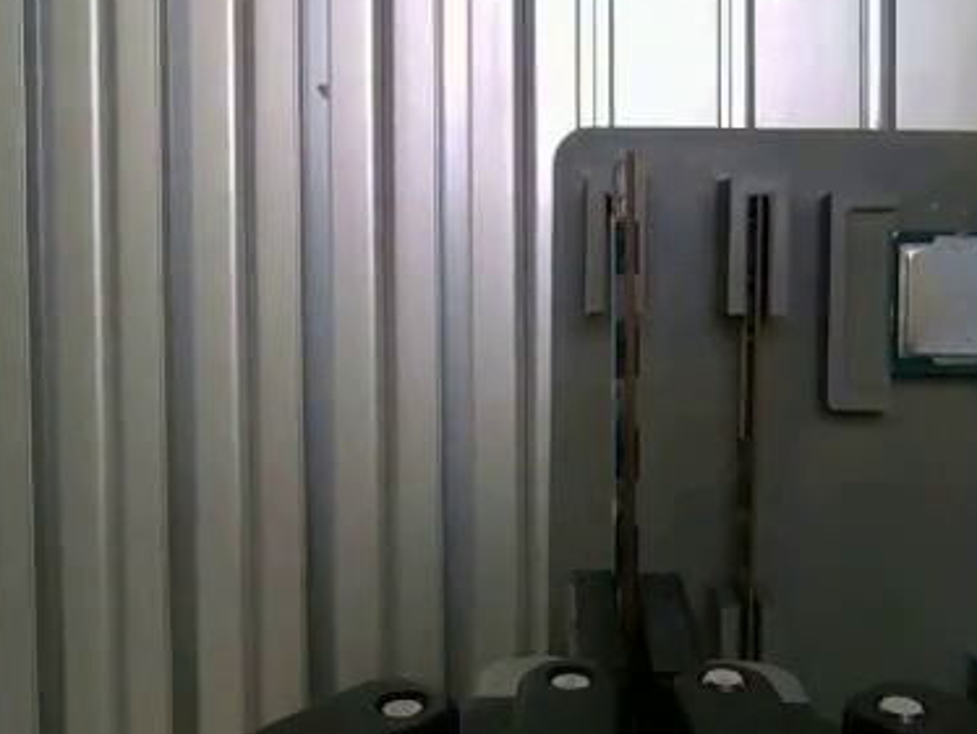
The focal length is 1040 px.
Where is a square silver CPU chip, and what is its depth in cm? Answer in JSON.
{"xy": [962, 319], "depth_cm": 26.6}
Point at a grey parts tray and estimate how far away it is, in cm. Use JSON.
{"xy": [946, 521], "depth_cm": 28.0}
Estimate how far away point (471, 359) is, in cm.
28.9
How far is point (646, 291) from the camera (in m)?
0.277
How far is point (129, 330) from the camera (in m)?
0.292
